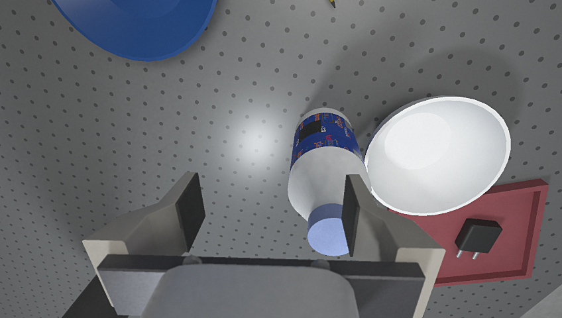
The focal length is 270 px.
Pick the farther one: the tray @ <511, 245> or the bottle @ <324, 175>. The tray sits farther back.
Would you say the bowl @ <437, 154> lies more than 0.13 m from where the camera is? yep
